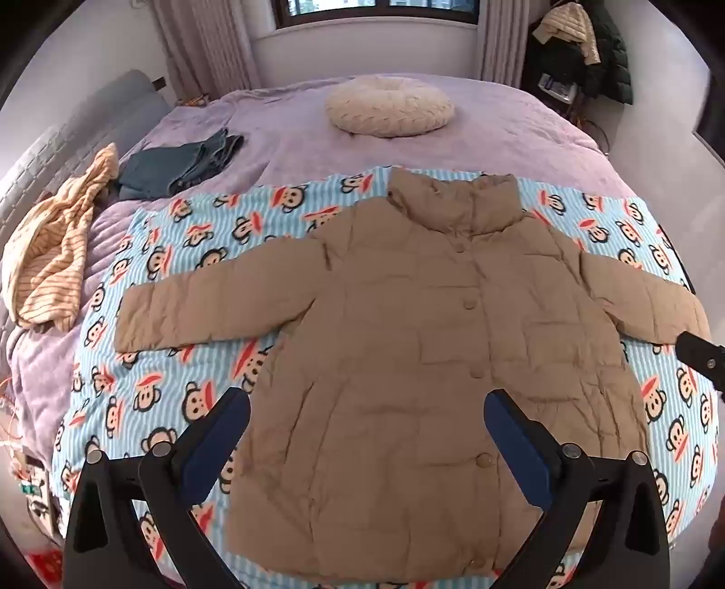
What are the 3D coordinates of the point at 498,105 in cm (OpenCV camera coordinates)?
(50.0, -76.5, 76.0)

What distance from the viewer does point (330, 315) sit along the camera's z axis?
0.365 metres

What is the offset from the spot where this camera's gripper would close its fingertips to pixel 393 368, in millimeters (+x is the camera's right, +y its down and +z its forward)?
(34, 34, 191)

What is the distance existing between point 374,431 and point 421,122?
69.9cm

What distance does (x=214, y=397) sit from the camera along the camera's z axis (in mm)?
345

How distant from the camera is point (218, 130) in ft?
2.772

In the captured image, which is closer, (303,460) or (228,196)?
(303,460)

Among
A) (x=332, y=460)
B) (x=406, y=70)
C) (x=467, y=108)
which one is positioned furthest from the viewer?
(x=406, y=70)

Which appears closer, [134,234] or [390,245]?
[390,245]

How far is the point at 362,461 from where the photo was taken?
9.96 inches

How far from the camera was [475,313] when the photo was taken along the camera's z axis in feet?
1.131

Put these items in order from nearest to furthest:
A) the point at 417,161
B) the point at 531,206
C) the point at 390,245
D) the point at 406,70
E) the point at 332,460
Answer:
the point at 332,460, the point at 390,245, the point at 531,206, the point at 417,161, the point at 406,70

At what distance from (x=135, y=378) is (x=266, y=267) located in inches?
12.60

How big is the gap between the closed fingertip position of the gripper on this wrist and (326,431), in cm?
18.2

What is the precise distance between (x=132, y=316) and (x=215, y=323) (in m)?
0.222

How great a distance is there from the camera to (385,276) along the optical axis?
1.238ft

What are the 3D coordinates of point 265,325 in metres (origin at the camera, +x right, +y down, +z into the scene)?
(-0.138, 0.022, 0.373)

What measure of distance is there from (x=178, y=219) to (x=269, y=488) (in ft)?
1.906

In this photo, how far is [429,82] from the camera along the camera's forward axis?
897 millimetres

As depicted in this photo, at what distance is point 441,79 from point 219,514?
156.5 cm

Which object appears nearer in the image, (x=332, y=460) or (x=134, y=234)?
(x=332, y=460)

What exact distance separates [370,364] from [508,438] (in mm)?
247

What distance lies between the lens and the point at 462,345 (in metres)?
0.327

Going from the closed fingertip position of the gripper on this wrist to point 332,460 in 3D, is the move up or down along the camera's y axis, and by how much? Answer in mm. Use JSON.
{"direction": "down", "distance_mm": 119}

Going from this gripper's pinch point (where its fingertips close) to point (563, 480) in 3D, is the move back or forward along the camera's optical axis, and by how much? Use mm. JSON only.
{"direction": "back", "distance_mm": 78}

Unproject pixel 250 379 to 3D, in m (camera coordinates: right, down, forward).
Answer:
(-0.161, 0.099, 0.362)

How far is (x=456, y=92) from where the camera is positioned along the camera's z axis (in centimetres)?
82.4
